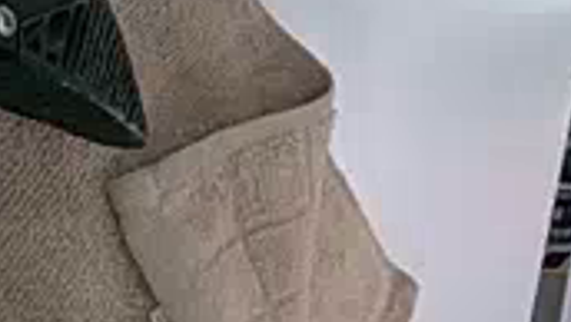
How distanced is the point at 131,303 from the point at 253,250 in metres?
0.045

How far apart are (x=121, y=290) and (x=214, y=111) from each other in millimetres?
67

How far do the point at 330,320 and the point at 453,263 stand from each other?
0.480ft

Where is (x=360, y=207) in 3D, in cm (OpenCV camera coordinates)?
(3.6, 2.2, 34.3)

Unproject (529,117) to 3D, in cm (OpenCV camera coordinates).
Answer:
(19.5, -3.5, 56.0)

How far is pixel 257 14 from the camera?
0.854 feet

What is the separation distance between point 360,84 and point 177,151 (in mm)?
139

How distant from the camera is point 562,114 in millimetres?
640

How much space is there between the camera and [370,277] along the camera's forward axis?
1.099 feet

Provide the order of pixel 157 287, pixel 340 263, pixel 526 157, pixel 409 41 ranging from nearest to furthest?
pixel 157 287, pixel 340 263, pixel 409 41, pixel 526 157

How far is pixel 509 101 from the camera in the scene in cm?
52.2

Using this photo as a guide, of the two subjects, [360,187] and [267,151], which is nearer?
[267,151]

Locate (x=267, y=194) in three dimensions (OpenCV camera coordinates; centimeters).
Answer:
(-0.5, 1.2, 24.8)

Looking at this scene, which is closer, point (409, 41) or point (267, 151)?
point (267, 151)

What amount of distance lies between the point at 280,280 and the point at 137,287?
0.052 meters

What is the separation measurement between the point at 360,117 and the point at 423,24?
0.092 metres

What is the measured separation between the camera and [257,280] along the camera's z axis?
0.811 ft

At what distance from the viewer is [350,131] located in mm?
339

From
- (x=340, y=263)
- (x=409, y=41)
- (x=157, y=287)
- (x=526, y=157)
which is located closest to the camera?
(x=157, y=287)

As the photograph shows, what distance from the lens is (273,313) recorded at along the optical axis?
251mm

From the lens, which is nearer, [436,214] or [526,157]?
[436,214]

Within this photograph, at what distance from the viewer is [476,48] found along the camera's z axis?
0.472m

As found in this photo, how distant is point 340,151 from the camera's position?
331 millimetres
